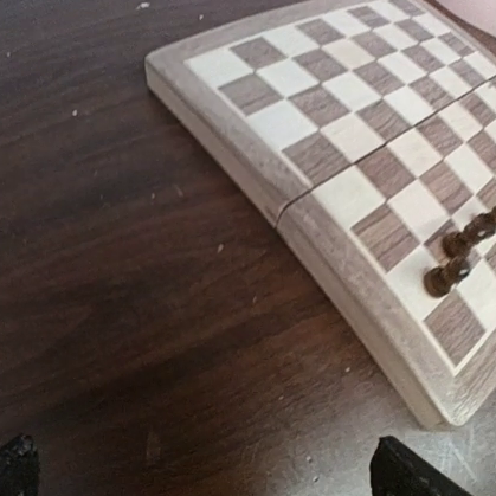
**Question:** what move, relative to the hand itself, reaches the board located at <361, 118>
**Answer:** You'd move 0.095 m right, 0.073 m up and 0.175 m forward.

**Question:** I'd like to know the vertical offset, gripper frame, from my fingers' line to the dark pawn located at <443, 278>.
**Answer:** Shift 0.008 m up to line up.

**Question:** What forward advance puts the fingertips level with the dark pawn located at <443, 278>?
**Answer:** 0.089 m ahead.

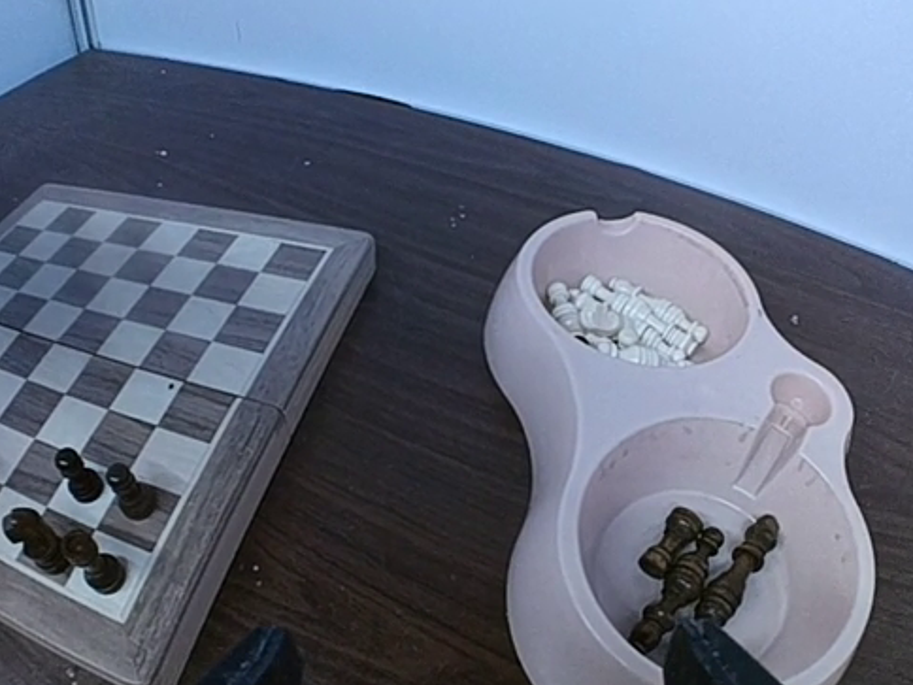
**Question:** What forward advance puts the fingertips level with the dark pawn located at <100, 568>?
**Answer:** 0.089 m ahead.

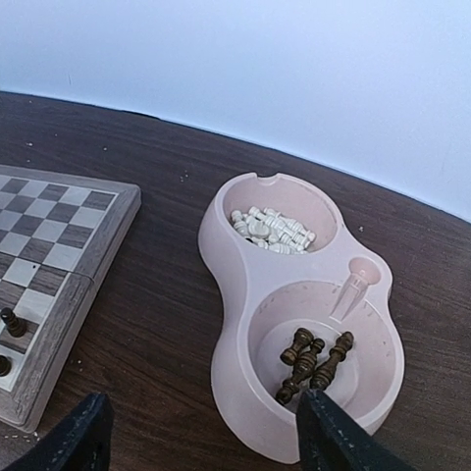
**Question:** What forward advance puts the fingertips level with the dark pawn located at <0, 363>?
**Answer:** 0.086 m ahead.

